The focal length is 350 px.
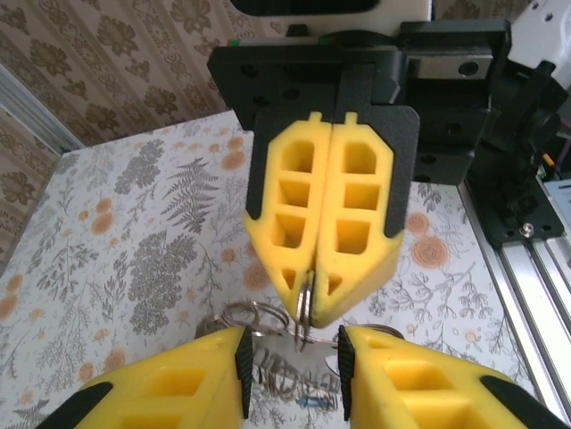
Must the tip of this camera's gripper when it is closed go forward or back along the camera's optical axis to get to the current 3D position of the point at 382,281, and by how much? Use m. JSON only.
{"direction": "forward", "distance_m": 0.021}

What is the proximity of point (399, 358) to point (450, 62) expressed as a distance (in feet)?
0.315

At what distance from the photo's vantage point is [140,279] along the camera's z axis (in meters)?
0.480

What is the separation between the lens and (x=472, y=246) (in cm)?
37.9

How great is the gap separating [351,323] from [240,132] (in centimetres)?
37.7

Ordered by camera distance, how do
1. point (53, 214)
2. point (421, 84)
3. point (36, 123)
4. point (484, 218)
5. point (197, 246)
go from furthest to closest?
point (36, 123) > point (53, 214) > point (197, 246) > point (484, 218) > point (421, 84)

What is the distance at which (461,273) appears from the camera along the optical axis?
36.6 centimetres

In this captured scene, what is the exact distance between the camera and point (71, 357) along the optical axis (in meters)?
0.439

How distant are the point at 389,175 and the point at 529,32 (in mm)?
298

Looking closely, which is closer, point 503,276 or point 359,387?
point 359,387

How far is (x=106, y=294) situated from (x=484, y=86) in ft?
1.668

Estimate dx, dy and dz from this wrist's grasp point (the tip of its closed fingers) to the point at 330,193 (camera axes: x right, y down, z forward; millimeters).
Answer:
(11, -41, 13)

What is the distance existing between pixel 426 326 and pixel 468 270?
78mm

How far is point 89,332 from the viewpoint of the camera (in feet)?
1.485

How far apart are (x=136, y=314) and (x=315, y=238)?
0.418m

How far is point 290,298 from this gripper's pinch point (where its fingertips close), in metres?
0.015

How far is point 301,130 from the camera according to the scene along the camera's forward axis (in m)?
0.112

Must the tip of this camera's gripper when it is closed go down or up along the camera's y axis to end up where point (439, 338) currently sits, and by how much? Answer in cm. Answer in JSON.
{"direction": "down", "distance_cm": 8.6}

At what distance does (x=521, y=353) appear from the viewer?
31.2cm

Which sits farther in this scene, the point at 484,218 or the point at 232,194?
the point at 232,194

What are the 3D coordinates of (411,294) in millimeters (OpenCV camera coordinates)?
(131, 84, 368)

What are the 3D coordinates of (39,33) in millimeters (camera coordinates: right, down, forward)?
(-422, -308, 584)

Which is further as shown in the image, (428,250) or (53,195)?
(53,195)

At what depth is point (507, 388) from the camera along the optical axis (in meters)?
0.060

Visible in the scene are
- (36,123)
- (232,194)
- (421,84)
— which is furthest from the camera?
(36,123)

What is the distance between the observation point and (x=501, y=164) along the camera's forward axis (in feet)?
1.175

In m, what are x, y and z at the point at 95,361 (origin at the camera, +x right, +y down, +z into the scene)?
(-0.240, 0.181, 0.426)
